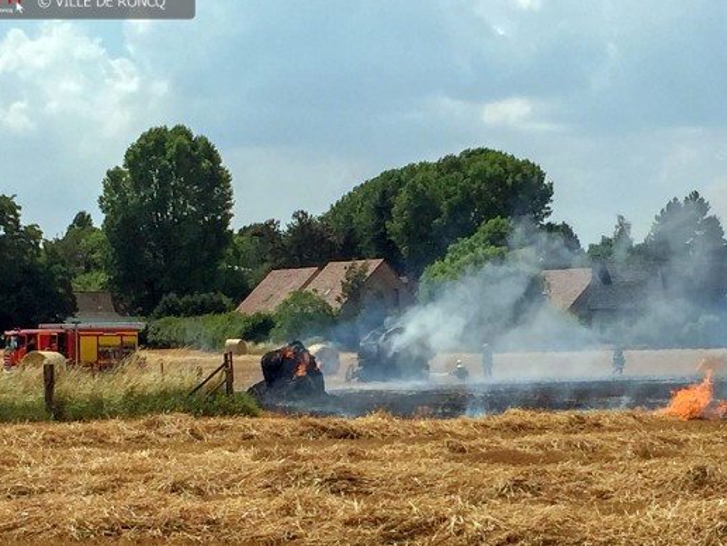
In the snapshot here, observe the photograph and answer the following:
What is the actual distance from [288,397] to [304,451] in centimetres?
1775

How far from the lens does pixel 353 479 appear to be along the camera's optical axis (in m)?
15.4

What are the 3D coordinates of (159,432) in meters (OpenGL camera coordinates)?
(-4.09, -3.21, -24.08)

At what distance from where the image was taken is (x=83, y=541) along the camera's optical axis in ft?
42.0

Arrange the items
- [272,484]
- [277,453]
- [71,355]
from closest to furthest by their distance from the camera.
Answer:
[272,484] → [277,453] → [71,355]

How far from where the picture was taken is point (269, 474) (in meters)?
15.7

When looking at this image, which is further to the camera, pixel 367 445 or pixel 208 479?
pixel 367 445

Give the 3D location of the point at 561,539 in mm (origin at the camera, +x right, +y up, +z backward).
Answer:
(2003, -2692, -12075)

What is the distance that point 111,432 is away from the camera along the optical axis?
78.7ft

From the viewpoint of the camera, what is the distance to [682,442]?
2117cm

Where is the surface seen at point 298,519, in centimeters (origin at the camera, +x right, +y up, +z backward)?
(-71, -272, -1320)

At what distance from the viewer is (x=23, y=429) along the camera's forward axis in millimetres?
24771

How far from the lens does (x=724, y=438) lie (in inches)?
853

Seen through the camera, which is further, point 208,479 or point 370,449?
point 370,449

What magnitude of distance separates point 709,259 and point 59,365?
55.2 meters

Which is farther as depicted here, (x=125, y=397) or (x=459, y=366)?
(x=459, y=366)

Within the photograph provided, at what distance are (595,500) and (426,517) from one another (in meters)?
2.67

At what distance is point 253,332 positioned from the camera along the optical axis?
73.9m

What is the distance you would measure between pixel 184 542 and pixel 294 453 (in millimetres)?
6781

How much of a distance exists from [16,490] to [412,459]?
598 centimetres

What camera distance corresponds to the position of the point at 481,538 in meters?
12.3

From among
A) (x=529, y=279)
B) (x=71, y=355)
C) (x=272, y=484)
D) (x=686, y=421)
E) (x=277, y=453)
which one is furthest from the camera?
(x=529, y=279)

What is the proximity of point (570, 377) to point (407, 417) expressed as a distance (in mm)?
20247
